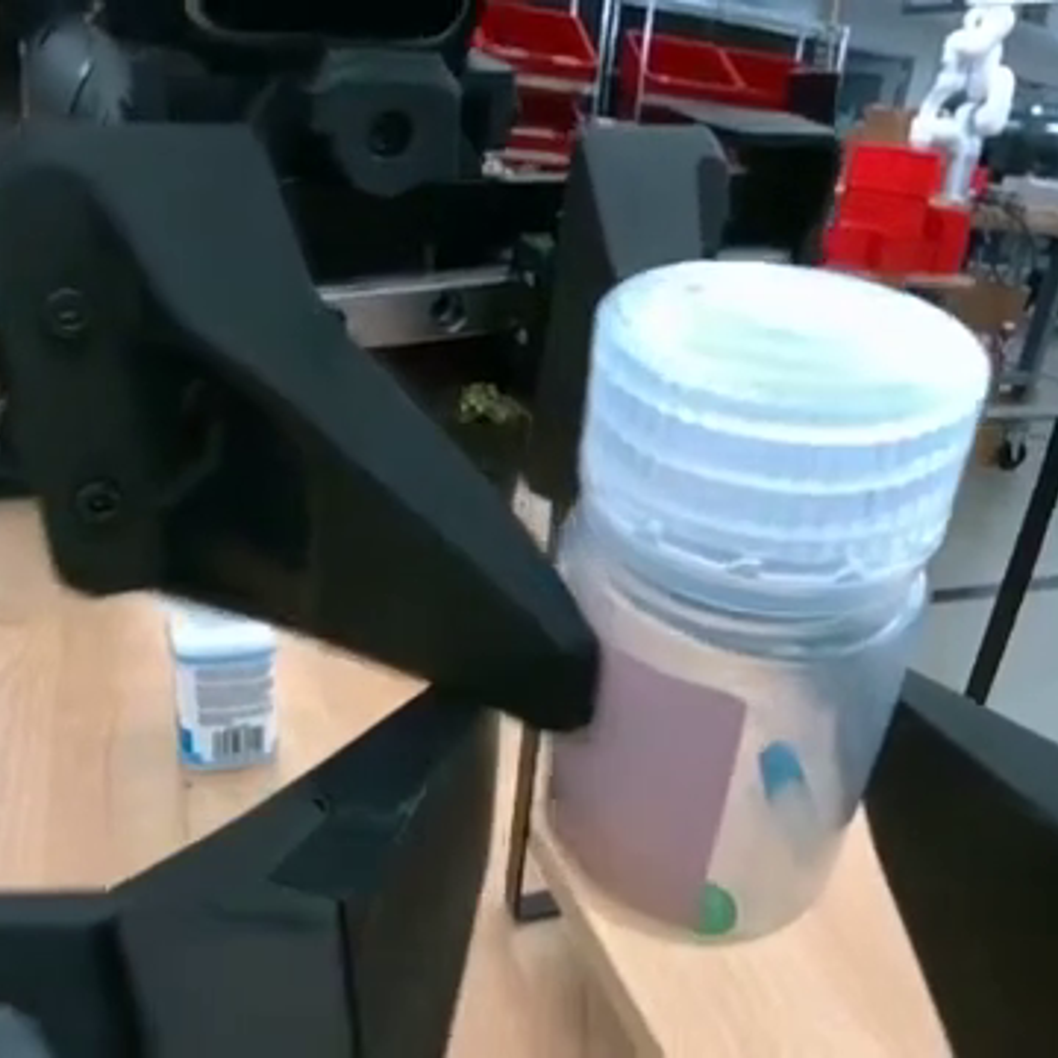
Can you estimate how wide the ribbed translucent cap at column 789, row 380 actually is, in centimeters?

about 3.0 cm

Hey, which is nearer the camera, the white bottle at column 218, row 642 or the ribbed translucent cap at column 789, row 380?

the ribbed translucent cap

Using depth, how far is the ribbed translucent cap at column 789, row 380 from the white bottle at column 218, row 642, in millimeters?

about 326 mm

